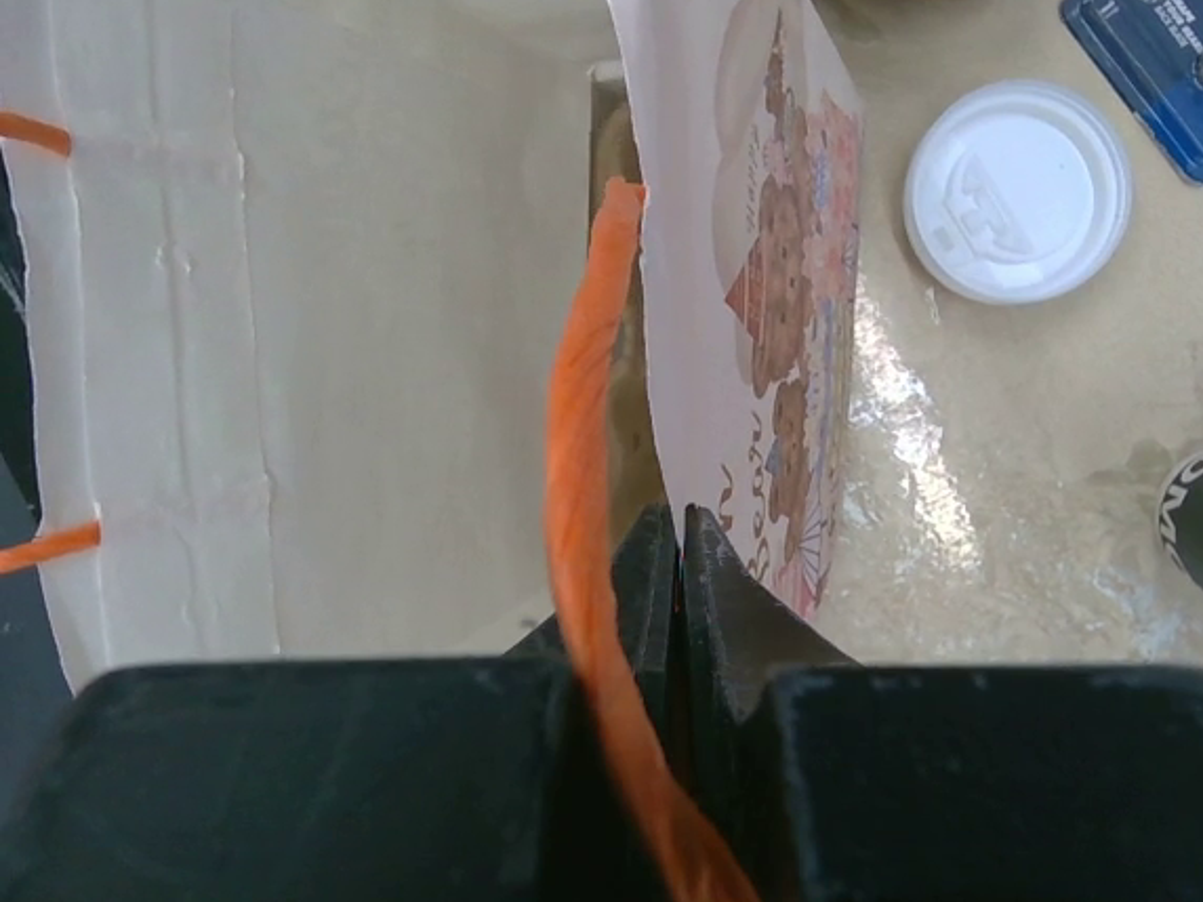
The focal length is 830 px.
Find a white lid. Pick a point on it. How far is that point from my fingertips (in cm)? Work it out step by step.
Where the fingertips would meet: pixel (681, 522), depth ≈ 14.9 cm
White lid: pixel (1021, 173), depth ≈ 35.4 cm
Ahead = object depth − fingertip depth = 35.4 − 14.9 = 20.5 cm
Right of the fingertips ≈ 14.4 cm
Down from the fingertips ≈ -12.5 cm
Total distance = √(ahead² + right² + down²) = √(20.5² + 14.4² + (-12.5)²) = 28.0 cm
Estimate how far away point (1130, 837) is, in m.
0.03
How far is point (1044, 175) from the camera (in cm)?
35.2
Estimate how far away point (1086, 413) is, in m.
0.38
